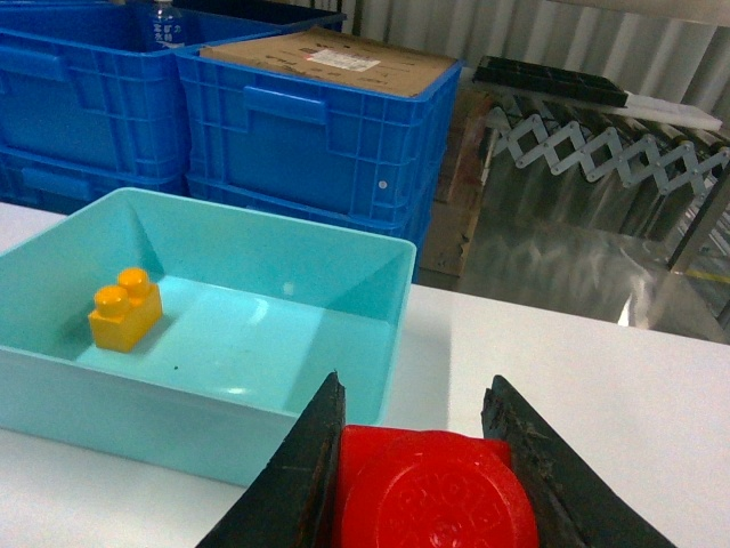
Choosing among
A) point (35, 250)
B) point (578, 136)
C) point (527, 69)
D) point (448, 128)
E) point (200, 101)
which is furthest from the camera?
point (527, 69)

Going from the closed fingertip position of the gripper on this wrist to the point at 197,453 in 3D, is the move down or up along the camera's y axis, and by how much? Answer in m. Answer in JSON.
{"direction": "down", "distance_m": 0.089}

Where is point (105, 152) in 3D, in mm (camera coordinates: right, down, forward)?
(-354, -176, 605)

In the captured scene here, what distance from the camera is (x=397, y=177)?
0.561m

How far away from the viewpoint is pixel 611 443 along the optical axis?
1.334 ft

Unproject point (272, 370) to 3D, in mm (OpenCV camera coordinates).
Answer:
(-91, 78, 417)

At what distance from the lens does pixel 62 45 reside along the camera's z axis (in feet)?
1.752

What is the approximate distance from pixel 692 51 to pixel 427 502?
6.972ft

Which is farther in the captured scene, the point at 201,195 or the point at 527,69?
the point at 527,69

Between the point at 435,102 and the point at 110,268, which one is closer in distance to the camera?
the point at 110,268

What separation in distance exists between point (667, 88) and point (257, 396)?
6.523ft

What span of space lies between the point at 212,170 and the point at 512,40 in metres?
1.593

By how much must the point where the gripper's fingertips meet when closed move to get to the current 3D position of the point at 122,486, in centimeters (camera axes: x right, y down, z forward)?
(-18.0, 11.6, 21.2)

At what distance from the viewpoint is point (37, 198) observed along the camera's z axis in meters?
0.670

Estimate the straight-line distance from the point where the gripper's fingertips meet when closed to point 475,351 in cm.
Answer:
39.3

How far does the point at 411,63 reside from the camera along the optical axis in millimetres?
746

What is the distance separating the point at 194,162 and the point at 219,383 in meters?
0.359

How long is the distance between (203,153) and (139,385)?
1.409ft

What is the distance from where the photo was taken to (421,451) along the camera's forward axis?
0.071 meters

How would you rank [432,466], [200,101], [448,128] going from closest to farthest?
[432,466] → [200,101] → [448,128]

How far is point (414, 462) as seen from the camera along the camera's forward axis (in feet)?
0.228

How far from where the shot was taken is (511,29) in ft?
5.745

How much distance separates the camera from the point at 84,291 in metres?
0.435

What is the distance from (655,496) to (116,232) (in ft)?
1.797

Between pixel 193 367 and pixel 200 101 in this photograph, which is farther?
pixel 200 101

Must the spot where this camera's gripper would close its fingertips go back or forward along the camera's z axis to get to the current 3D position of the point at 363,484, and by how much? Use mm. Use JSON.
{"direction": "back", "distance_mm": 34}

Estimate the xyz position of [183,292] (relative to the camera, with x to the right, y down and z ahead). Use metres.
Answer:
(-0.203, 0.009, 0.492)
